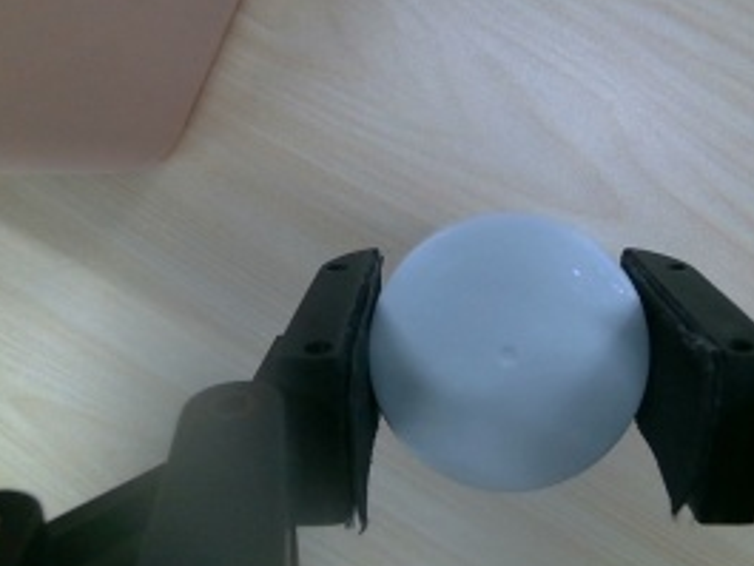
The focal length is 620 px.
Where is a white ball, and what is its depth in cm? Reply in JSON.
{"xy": [507, 325], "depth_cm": 8.6}
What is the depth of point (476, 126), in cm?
20.3
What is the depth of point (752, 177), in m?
0.202
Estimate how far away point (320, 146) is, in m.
0.206
